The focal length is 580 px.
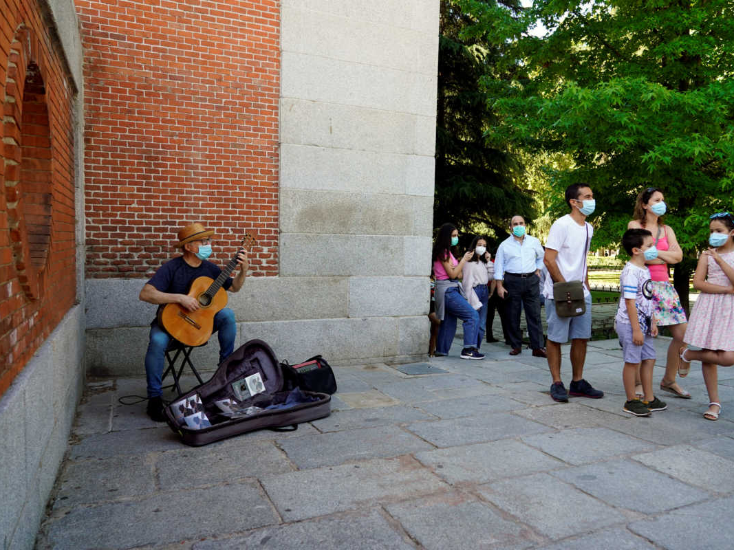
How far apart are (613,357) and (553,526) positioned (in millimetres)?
5570

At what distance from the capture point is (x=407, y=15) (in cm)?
736

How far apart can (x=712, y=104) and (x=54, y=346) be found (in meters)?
9.05

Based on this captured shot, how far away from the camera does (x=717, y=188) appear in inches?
373

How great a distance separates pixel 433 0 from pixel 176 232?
14.5 ft

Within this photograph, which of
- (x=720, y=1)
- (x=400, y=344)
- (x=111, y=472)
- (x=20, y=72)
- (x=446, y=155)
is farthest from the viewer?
(x=446, y=155)

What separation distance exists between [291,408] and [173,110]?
11.9ft

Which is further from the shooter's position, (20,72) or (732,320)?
(732,320)

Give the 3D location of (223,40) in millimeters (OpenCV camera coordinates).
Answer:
(-1609, -2625, 6556)

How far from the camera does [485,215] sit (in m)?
14.9

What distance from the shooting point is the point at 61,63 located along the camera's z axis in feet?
15.6

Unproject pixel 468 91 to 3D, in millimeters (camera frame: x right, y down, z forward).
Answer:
(2543, -4620, 14513)

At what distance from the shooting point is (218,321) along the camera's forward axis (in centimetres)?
560

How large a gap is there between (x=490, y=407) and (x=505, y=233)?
10.1m

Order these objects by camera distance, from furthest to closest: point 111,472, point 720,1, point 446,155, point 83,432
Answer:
1. point 446,155
2. point 720,1
3. point 83,432
4. point 111,472

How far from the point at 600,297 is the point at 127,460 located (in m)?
16.8

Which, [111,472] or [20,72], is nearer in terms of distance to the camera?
[20,72]

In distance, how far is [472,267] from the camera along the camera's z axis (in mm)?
8087

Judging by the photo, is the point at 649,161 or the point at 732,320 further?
the point at 649,161

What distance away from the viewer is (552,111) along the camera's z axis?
9496 mm

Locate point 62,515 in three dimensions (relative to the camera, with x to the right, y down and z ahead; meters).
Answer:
(-1.62, 1.29, 3.15)

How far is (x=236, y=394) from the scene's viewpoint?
4.97 m

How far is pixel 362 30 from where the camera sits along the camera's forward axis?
7.09m
